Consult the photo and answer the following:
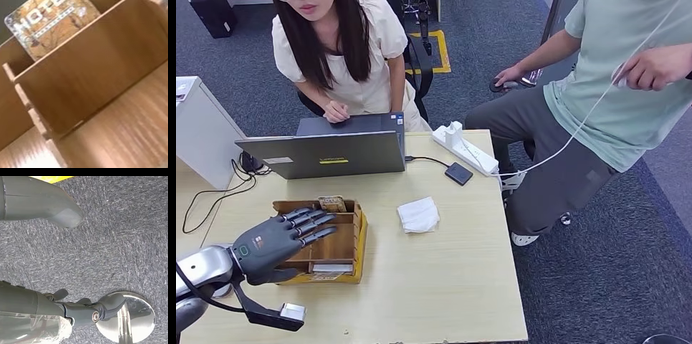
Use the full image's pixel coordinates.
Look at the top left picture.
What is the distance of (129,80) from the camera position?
23.5cm

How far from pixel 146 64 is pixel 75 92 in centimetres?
4.9

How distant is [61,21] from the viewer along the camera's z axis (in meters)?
0.23

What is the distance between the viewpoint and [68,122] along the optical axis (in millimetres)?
232

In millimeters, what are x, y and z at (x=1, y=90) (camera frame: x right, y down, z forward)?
(-57, 5, 238)

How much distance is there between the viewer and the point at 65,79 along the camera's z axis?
222 millimetres

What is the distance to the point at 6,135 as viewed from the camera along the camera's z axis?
247mm

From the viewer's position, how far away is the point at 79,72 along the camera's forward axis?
0.22 metres

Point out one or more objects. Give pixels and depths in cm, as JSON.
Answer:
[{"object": "key card", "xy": [51, 14], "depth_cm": 23.2}]

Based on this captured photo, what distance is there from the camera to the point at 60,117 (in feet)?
0.75

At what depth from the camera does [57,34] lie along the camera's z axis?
0.23 m

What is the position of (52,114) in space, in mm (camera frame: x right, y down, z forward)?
(-21, 19, 227)
